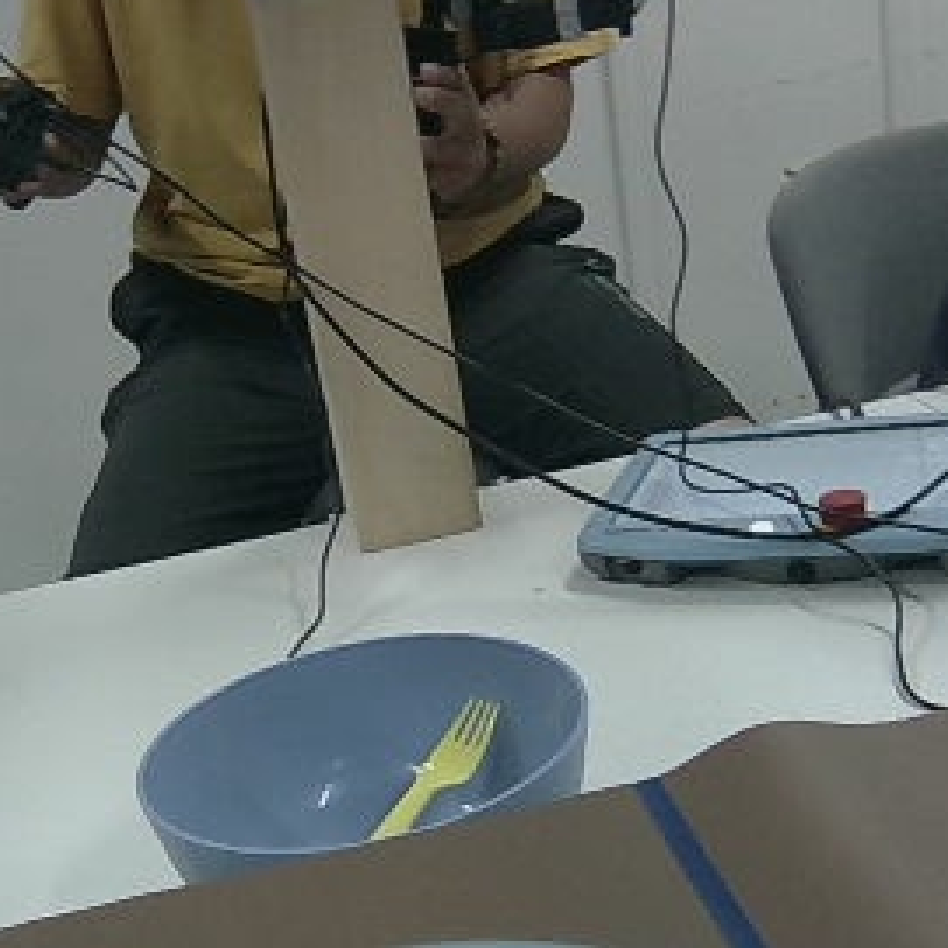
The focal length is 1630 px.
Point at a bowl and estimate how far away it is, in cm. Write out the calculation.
Location: (288, 764)
Edge pixels: (142, 793), (581, 691)
Span in pixels = sqrt((581 - 142)^2 + (793 - 691)^2) = 451 px
True span ≈ 19.4 cm
Depth = focal length * true span / span in pixels = 1630 * 19.4 / 451 = 70.1 cm
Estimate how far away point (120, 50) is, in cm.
160.3
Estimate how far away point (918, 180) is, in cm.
159.6
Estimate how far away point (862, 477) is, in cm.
105.3
